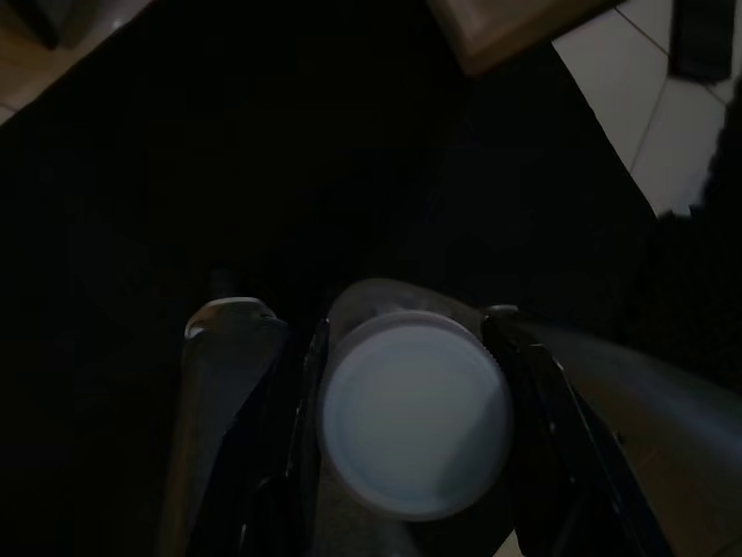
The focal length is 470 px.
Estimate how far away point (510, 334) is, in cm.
9.5
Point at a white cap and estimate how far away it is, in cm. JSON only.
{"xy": [415, 413], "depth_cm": 8.2}
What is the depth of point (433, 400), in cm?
8.2
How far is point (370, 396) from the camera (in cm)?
8.2
